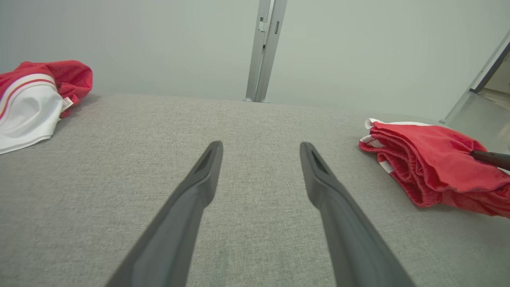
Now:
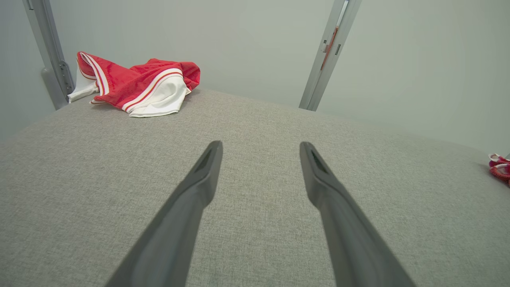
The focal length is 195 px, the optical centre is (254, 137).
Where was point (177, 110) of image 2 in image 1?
[47, 135]
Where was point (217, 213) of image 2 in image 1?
out of view
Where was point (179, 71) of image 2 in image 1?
[45, 76]
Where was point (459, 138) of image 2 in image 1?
[404, 107]
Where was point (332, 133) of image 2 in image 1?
[275, 130]
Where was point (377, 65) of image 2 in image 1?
[321, 41]
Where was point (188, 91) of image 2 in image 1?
[68, 103]
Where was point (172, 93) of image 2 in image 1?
[35, 112]
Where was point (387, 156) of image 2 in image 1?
[341, 148]
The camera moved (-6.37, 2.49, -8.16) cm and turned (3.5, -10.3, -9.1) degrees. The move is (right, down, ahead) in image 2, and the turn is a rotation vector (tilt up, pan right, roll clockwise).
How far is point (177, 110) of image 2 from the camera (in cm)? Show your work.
Same point in image 1: (47, 135)
Lens distortion: too large to triangulate
Estimated depth: about 33.9 cm
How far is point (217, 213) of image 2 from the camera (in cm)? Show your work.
Same point in image 1: out of view, so can't triangulate
Estimated depth: about 20.3 cm
